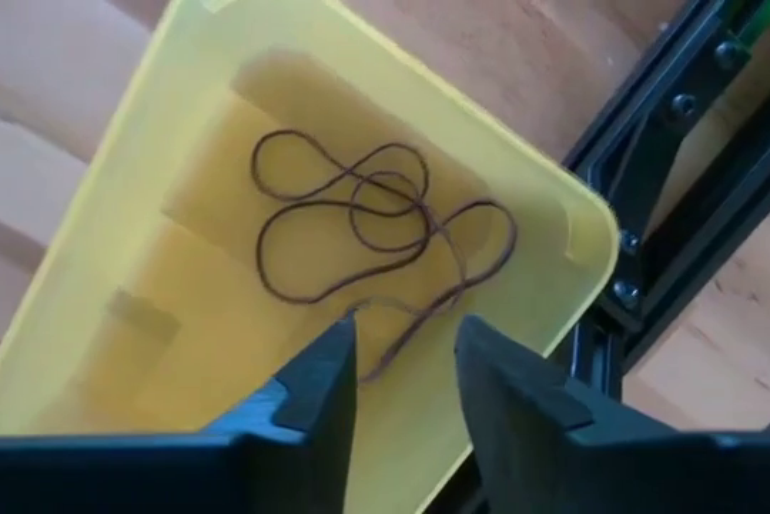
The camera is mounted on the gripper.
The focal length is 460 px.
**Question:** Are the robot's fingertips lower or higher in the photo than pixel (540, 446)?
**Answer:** higher

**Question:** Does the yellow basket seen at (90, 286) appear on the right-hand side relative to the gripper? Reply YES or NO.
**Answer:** NO

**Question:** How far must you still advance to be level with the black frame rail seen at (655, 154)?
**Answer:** 6.2 centimeters

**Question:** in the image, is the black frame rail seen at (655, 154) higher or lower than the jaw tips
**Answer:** higher

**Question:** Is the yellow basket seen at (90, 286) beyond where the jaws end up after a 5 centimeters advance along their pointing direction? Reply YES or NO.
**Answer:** YES

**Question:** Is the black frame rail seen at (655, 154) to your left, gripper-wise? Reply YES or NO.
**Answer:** NO

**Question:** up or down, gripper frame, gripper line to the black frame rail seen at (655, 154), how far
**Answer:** up: 3.3 centimeters

